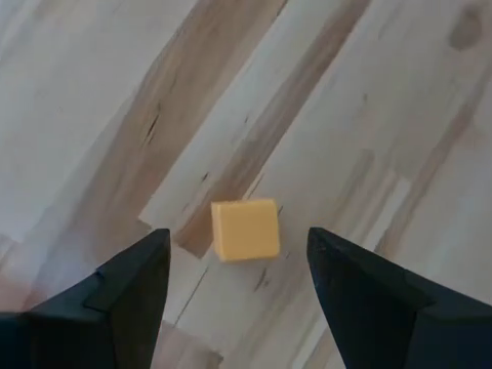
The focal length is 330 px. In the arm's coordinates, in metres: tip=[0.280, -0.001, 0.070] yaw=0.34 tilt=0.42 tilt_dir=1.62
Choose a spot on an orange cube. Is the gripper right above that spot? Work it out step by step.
Orange cube: at (244, 230)
Going straight down, the gripper lands at: (219, 232)
Gap right in the picture ≈ 0.013 m
Gap up in the picture ≈ 0.002 m
Picture right, in the arm's axes = (cos(yaw), sin(yaw)) = (cos(0.34), sin(0.34)) = (0.943, 0.333)
Picture up, in the arm's axes = (-sin(yaw), cos(yaw)) = (-0.333, 0.943)
Move = gap right × picture right + gap up × picture up = 0.013 × (0.943, 0.333) + 0.002 × (-0.333, 0.943) = (0.012, 0.006) m
Target = tip + move = (0.280, -0.001) + (0.012, 0.006) = (0.292, 0.005) m
Length of the move = √(0.012² + 0.006²) = 0.013 m
Lined up (within 0.02 m)? 0.013 < 0.02, so yes
